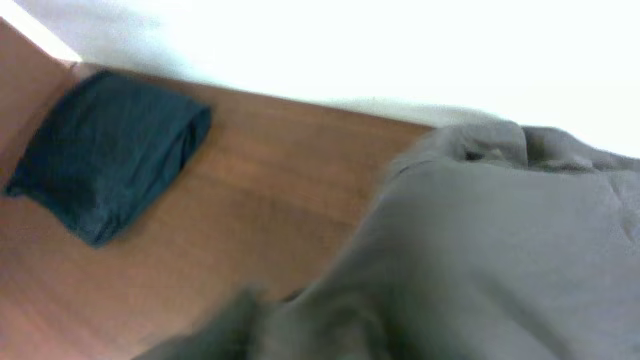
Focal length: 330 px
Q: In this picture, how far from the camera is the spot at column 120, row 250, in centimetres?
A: 45 cm
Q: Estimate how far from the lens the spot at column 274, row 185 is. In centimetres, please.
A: 42 cm
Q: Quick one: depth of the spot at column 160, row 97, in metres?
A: 0.49 m
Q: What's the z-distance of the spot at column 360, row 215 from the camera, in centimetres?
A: 37 cm
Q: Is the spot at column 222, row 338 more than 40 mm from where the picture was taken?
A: yes
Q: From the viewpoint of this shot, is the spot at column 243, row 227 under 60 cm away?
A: yes
